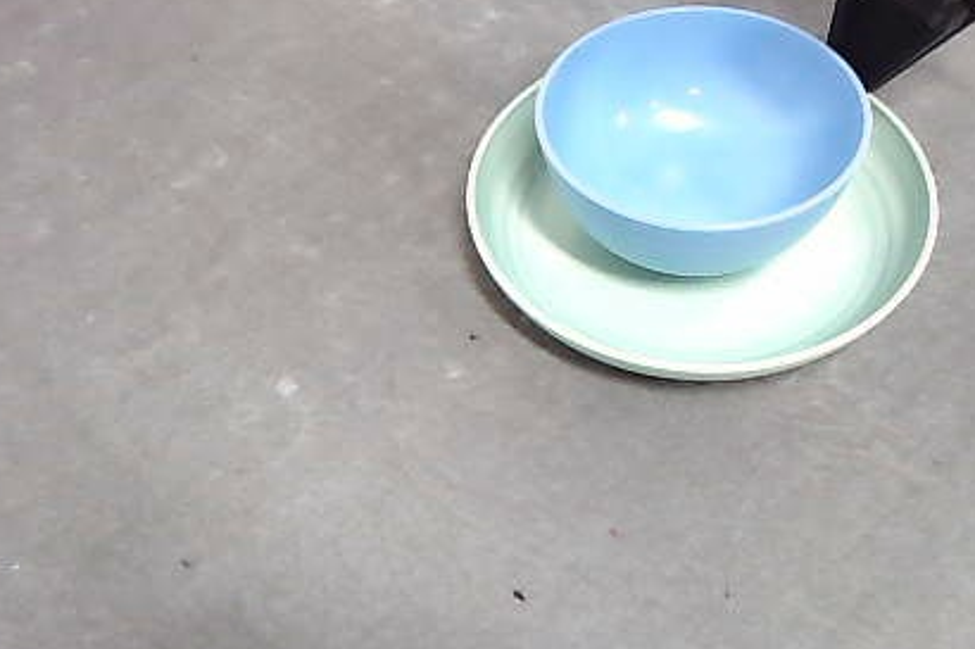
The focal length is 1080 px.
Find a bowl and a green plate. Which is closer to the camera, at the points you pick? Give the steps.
Bowl: pixel (705, 131), depth: about 49.5 cm
Green plate: pixel (778, 317), depth: about 44.2 cm
Depths: 44.2 < 49.5
Closer: green plate
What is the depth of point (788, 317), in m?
0.442
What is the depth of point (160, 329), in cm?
46.1
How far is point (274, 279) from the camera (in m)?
0.475
